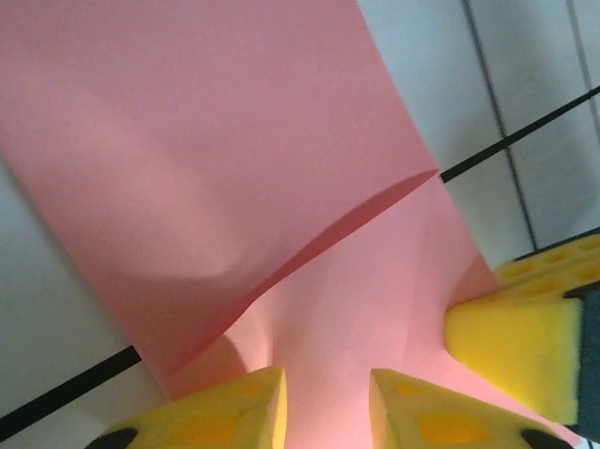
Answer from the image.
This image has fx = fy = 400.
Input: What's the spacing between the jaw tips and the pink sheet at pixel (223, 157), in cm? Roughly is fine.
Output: 6 cm, roughly.
